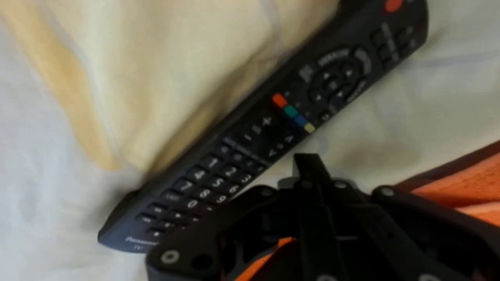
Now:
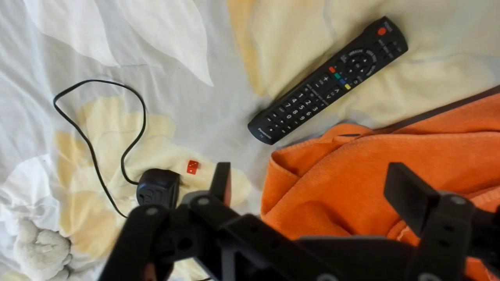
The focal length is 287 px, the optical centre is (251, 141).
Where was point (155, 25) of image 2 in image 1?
out of view
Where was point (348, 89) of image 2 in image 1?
[310, 131]
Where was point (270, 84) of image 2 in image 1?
[130, 140]
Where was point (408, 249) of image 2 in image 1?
on the gripper
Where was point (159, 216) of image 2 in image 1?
on the gripper
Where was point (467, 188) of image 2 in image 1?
out of view
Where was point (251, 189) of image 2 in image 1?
out of view
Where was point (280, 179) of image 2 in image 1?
out of view
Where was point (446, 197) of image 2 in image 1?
on the gripper
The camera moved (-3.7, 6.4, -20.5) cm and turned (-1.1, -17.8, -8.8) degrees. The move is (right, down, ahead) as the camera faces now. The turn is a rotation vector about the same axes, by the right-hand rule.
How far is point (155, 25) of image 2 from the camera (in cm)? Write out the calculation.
Same point in image 1: out of view, so can't triangulate
Depth ≈ 36.6 cm
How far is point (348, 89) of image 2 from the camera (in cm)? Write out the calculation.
Same point in image 1: (310, 131)
Lens distortion: small
Corrected for the turn = (310, 131) rotated by (1.1, 17.8, 8.8) degrees = (414, 142)
Shift in x = 414 − 348 = 66 px
Pixels from centre = 414 − 251 = 163 px
Depth = (focal length × move right − pixels from centre × move ahead) / shift = (287 × (-3.7) − 163 × (-20.5)) / 66 = (-1061.9 − (-3341.5)) / 66 = 2279.6 / 66 = 34.5 cm
